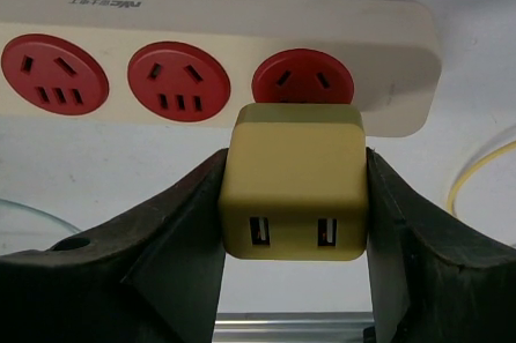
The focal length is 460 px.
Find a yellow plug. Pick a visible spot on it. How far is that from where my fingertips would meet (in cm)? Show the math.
Where the fingertips would meet: at (297, 161), depth ≈ 14.9 cm
Yellow plug: at (295, 193), depth ≈ 12.1 cm
Ahead = object depth − fingertip depth = 12.1 − 14.9 = -2.8 cm
Right of the fingertips ≈ 0.1 cm
Down from the fingertips ≈ 0.5 cm
Straight-line distance = √(ahead² + right² + down²) = √((-2.8)² + 0.1² + 0.5²) = 2.8 cm
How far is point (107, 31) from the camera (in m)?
0.149
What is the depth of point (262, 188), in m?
0.122
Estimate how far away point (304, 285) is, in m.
0.332
